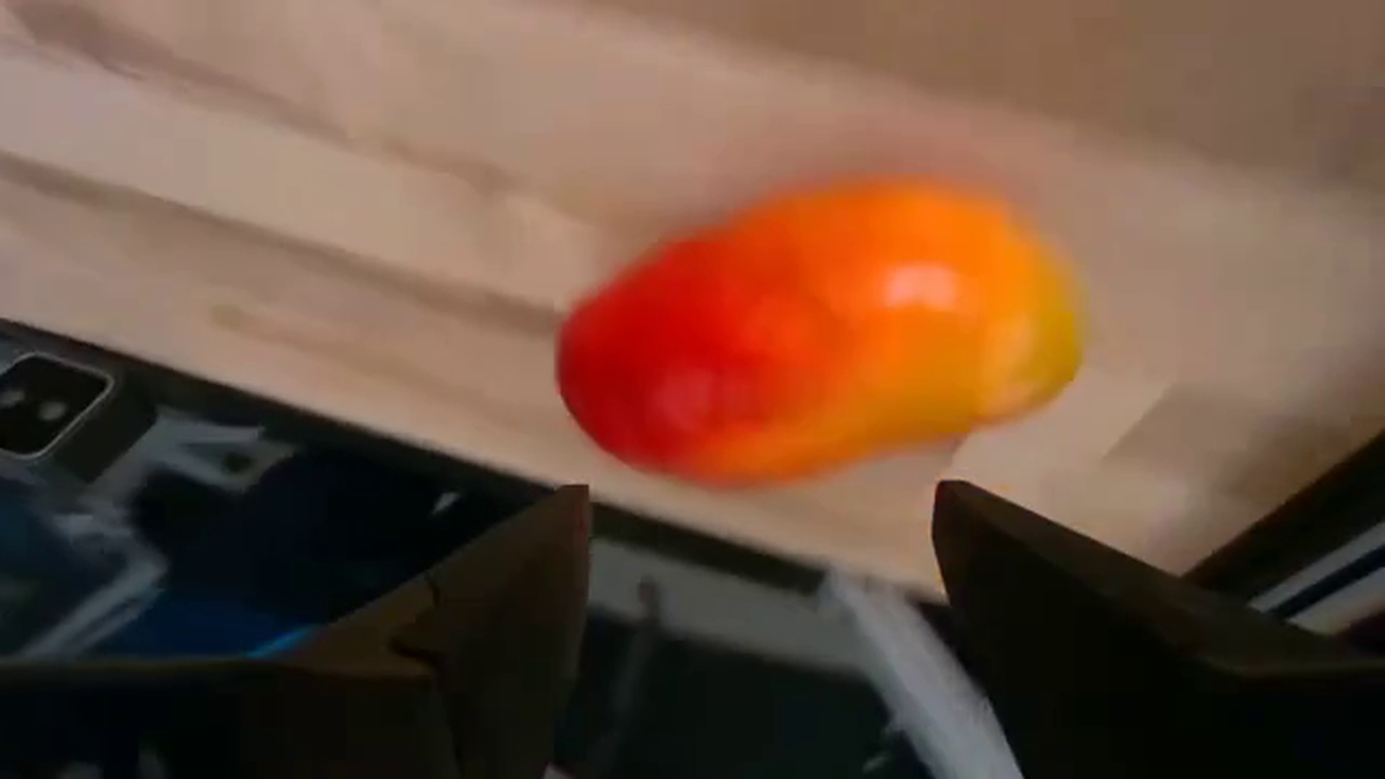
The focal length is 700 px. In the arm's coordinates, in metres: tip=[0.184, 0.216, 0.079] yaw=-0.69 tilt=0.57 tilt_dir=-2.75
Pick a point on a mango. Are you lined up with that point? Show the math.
Mango: at (849, 325)
Where the gripper would land: (823, 325)
Offset right in the picture ≈ 0.005 m
Offset up in the picture ≈ 0.000 m
Picture right, in the arm's axes = (cos(yaw), sin(yaw)) = (cos(-0.69), sin(-0.69)) = (0.771, -0.637)
Picture up, in the arm's axes = (-sin(yaw), cos(yaw)) = (0.637, 0.771)
Move = offset right × picture right + offset up × picture up = 0.005 × (0.771, -0.637) + 0.000 × (0.637, 0.771) = (0.004, -0.003) m
Target = tip + move = (0.184, 0.216) + (0.004, -0.003) = (0.188, 0.213) m
Length of the move = √(0.004² + (-0.003)²) = 0.005 m
Lined up (within 0.02 m)? 0.005 < 0.02, so yes
